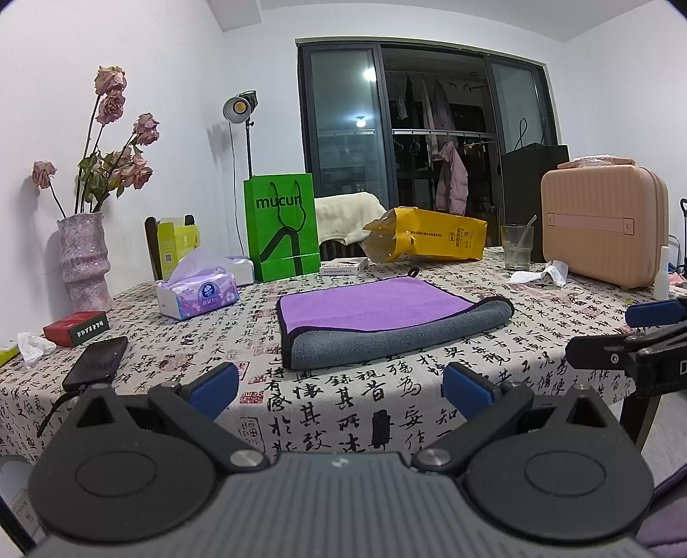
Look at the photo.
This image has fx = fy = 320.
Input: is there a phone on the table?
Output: Yes, on the left side.
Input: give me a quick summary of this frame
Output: A gripper faces a table with a patterned cloth, holding a purple and grey towel, a flower vase, tissues, bags and a case, with a sliding door and hanging clothes behind.
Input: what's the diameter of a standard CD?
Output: 120 mm
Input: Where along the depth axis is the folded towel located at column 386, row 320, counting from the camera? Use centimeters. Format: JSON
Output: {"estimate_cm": 43.4}
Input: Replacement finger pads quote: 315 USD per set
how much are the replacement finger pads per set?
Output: The finger pads are quoted at 315 USD per set.
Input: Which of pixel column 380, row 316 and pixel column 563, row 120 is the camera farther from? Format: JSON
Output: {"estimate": "pixel column 563, row 120"}
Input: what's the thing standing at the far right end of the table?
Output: It's a pinkish-beige hard-shell case with a handle on top.
